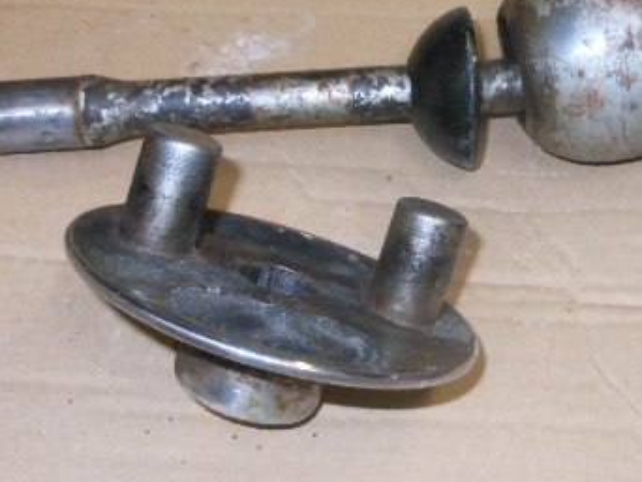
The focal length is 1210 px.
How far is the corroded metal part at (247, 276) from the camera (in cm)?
29.2
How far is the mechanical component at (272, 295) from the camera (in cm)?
29.2
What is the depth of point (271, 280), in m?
0.264
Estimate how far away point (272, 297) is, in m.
0.264
